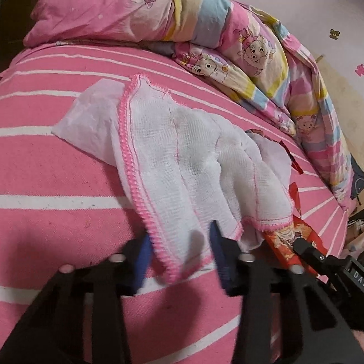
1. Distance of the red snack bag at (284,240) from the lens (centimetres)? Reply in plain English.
15.2 cm from the camera.
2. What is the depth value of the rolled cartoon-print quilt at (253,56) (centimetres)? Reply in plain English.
Maybe 33.4 cm.
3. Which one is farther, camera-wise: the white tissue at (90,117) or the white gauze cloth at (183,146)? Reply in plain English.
The white gauze cloth lies farther out.
